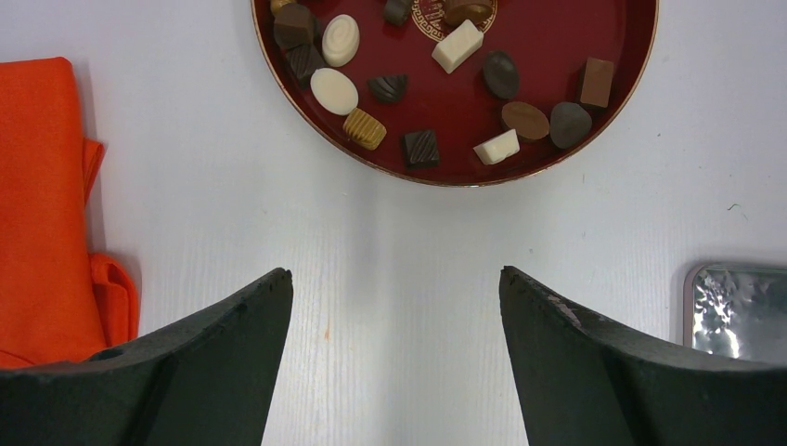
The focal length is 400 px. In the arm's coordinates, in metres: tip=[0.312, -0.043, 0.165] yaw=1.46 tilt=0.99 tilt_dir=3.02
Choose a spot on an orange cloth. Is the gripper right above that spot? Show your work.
Orange cloth: pixel (70, 302)
Where the gripper would land: (393, 271)
Error right in the image ≈ -0.222 m
Error up in the image ≈ -0.020 m
Image right, in the arm's axes = (cos(yaw), sin(yaw)) = (cos(1.46), sin(1.46)) = (0.111, 0.994)
Image up, in the arm's axes = (-sin(yaw), cos(yaw)) = (-0.994, 0.111)
Move = error right · image right + error up · image up = -0.222 · (0.111, 0.994) + (-0.020) · (-0.994, 0.111) = (-0.005, -0.223) m
Goal = tip + move = (0.312, -0.043) + (-0.005, -0.223) = (0.307, -0.266) m
Distance to move = √((-0.005)² + (-0.223)²) = 0.223 m
Lined up (within 0.02 m)? 0.223 ≥ 0.02, so no
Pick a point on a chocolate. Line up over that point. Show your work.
Chocolate: pixel (501, 73)
Where the gripper would land: (393, 271)
Error right in the image ≈ 0.081 m
Error up in the image ≈ 0.144 m
Image right, in the arm's axes = (cos(yaw), sin(yaw)) = (cos(1.46), sin(1.46)) = (0.111, 0.994)
Image up, in the arm's axes = (-sin(yaw), cos(yaw)) = (-0.994, 0.111)
Move = error right · image right + error up · image up = 0.081 · (0.111, 0.994) + 0.144 · (-0.994, 0.111) = (-0.134, 0.096) m
Goal = tip + move = (0.312, -0.043) + (-0.134, 0.096) = (0.178, 0.053) m
Distance to move = √((-0.134)² + 0.096²) = 0.165 m
Already lined up (within 0.02 m)? 0.165 ≥ 0.02, so no
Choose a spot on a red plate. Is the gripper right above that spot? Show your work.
Red plate: pixel (553, 32)
Where the gripper would land: (393, 271)
Error right in the image ≈ 0.127 m
Error up in the image ≈ 0.185 m
Image right, in the arm's axes = (cos(yaw), sin(yaw)) = (cos(1.46), sin(1.46)) = (0.111, 0.994)
Image up, in the arm's axes = (-sin(yaw), cos(yaw)) = (-0.994, 0.111)
Move = error right · image right + error up · image up = 0.127 · (0.111, 0.994) + 0.185 · (-0.994, 0.111) = (-0.170, 0.147) m
Goal = tip + move = (0.312, -0.043) + (-0.170, 0.147) = (0.142, 0.104) m
Distance to move = √((-0.170)² + 0.147²) = 0.225 m
Lined up (within 0.02 m)? 0.225 ≥ 0.02, so no
